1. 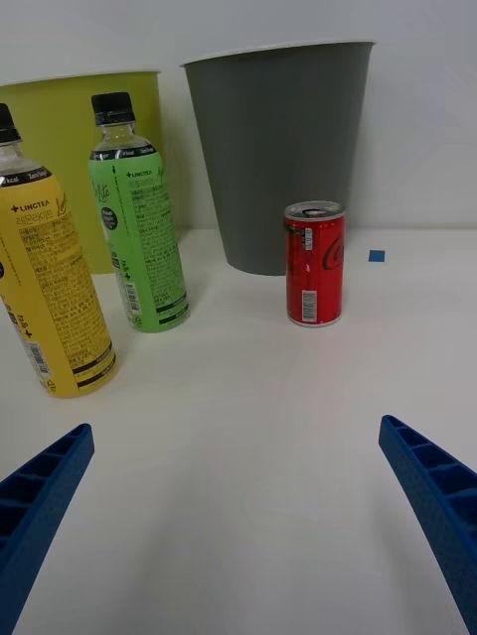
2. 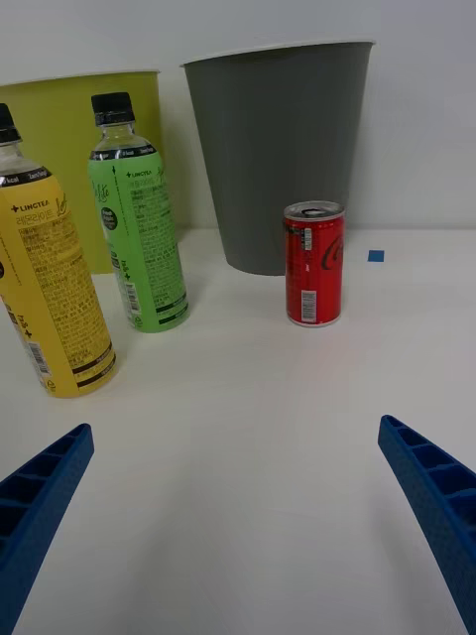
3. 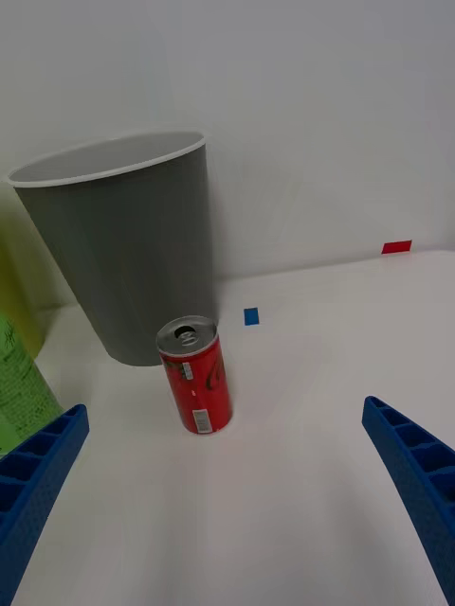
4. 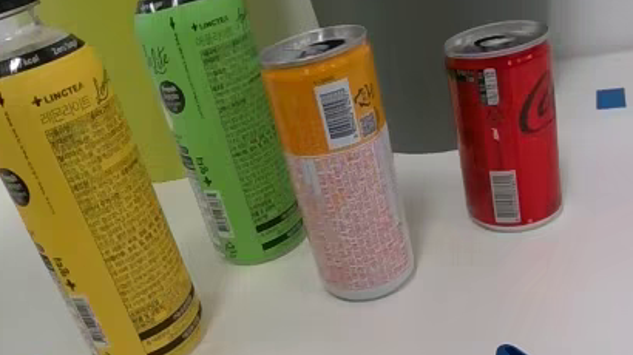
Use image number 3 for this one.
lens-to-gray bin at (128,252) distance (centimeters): 34.8
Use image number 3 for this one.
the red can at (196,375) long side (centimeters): 11.1
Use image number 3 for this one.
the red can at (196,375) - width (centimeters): 4.9
